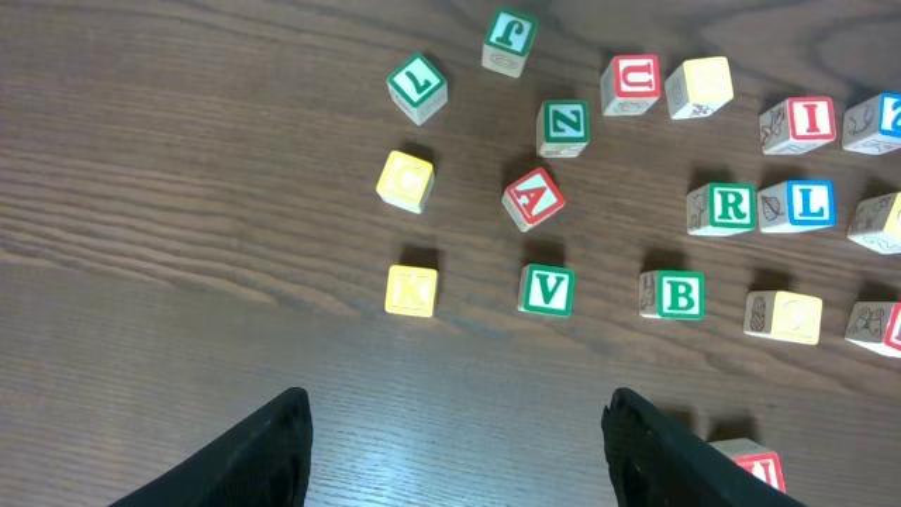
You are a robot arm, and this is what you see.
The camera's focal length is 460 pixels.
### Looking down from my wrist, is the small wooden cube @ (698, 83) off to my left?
no

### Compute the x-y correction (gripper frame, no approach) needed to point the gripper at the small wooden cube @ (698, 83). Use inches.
Move the gripper 6.4 in to the right and 1.6 in up.

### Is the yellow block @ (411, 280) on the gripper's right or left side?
Left!

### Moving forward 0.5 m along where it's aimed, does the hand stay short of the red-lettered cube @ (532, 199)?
no

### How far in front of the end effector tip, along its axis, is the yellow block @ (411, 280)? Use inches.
Close to 7.2 in.

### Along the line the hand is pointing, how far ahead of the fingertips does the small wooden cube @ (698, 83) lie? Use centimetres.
About 25.1 cm along the axis.

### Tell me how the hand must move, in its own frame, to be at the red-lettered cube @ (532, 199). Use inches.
Measured from the fingertips in the gripper's own frame, the red-lettered cube @ (532, 199) lies 2.0 in to the right, 1.0 in down and 8.3 in forward.

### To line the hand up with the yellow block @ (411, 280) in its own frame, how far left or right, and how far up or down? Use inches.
The alignment correction needed for the yellow block @ (411, 280) in the end effector's frame is 1.0 in to the left and 2.8 in down.

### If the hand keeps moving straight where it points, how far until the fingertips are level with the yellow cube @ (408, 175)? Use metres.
Approx. 0.219 m.

